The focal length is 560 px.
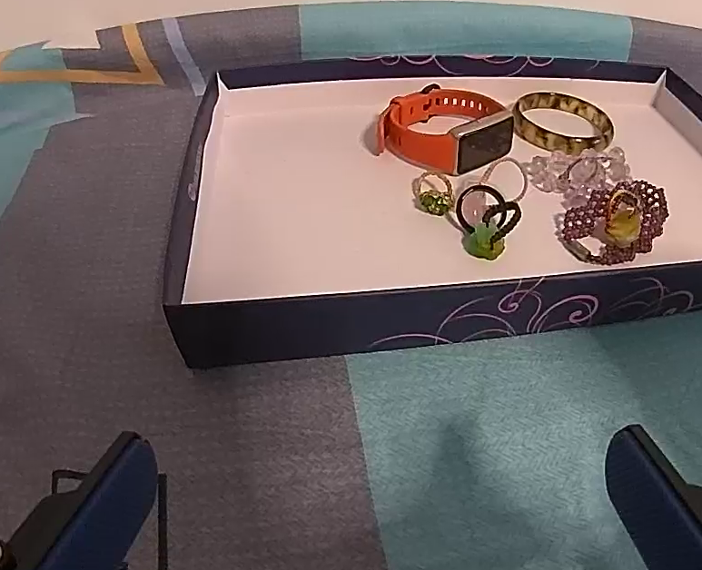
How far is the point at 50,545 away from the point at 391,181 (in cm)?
22.5

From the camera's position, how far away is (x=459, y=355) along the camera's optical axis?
194 mm

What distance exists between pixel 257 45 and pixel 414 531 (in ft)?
1.03

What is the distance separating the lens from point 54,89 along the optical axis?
0.34 meters

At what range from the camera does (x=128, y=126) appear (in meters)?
0.32

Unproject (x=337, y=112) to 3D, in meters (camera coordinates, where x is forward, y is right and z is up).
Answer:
(0.312, -0.008, 0.100)

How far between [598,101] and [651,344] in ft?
0.67

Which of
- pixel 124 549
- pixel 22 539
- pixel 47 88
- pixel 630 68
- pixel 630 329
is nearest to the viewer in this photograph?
pixel 22 539

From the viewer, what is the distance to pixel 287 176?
0.880ft

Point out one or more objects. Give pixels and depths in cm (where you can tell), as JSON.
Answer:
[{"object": "orange smartwatch", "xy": [439, 127]}, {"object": "clear bead bracelet", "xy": [576, 168]}, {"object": "green charm", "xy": [484, 246], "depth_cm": 22.3}, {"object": "purple bead bracelet", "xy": [614, 224]}, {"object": "dark blue box lid", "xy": [503, 318], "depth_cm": 18.9}, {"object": "mottled bangle", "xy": [562, 122]}]

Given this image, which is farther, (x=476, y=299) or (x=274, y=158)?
(x=274, y=158)

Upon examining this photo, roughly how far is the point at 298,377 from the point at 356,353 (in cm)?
2.2

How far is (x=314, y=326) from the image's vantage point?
0.595ft

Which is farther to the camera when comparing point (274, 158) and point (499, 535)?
point (274, 158)

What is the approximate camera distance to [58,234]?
0.797 feet

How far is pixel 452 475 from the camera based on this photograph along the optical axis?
162mm

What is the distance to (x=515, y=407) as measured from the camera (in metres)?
0.18

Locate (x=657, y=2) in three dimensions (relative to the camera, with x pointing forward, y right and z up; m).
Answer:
(0.360, 0.245, 0.229)
